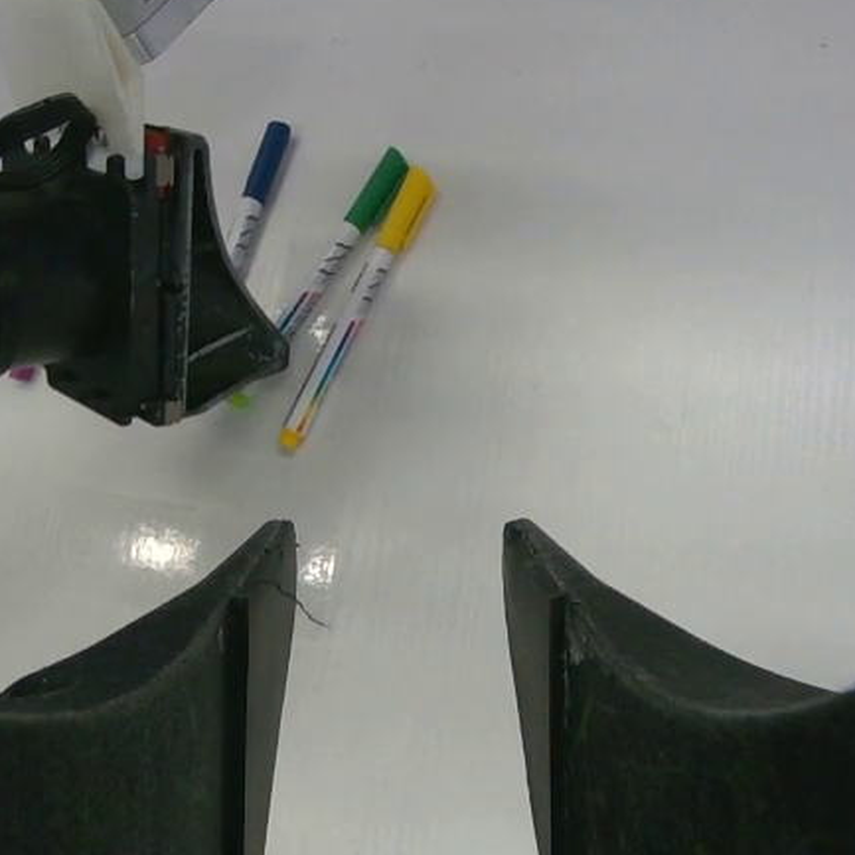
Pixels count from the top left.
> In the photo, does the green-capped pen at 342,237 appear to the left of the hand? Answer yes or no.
yes
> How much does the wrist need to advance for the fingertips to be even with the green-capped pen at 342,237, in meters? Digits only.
0.225
